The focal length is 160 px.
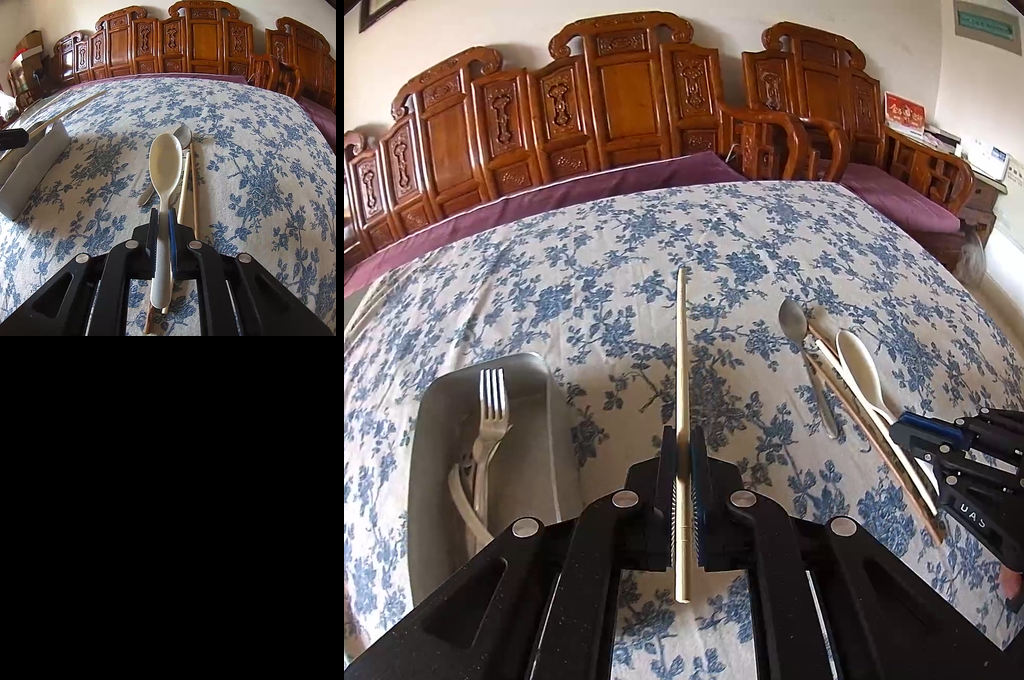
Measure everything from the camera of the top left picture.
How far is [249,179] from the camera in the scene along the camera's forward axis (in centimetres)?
18.4

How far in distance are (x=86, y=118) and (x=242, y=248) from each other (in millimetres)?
409

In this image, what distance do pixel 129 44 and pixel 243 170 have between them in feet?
4.465

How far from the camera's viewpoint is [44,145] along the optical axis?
209 mm

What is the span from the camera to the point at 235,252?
0.125 meters

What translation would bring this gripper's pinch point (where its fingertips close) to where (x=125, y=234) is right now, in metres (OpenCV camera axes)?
(-0.040, 0.026, 0.020)

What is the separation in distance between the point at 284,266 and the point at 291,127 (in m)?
0.299

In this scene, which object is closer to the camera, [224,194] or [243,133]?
[224,194]

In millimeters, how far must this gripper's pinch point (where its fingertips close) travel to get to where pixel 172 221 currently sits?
25

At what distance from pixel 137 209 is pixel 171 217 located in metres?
0.069

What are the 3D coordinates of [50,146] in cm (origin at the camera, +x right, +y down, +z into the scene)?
(-20.6, -4.1, 22.2)

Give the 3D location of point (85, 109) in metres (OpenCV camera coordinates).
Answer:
(-0.239, -0.174, 0.398)

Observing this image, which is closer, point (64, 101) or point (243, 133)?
point (243, 133)

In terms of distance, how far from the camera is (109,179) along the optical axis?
0.657 feet

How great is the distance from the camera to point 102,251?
13.4 centimetres

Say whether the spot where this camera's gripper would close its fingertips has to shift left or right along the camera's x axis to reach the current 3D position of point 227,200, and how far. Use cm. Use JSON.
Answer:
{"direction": "right", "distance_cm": 7.0}

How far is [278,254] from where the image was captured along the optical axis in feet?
0.374

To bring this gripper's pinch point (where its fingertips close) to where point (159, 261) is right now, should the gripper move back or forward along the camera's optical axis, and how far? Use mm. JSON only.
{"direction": "back", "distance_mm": 30}

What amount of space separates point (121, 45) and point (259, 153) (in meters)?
1.396

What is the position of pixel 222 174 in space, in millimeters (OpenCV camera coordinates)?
(69, 8, 193)

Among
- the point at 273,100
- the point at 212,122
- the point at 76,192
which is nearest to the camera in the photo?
the point at 76,192

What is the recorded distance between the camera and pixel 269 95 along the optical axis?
1.320ft

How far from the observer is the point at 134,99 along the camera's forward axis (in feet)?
1.289

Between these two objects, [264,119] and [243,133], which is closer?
[243,133]

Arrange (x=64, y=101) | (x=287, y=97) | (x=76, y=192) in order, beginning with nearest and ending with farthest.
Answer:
1. (x=76, y=192)
2. (x=287, y=97)
3. (x=64, y=101)

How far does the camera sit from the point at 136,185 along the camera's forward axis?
19.1 cm

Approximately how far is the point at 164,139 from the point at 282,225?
16.2 cm
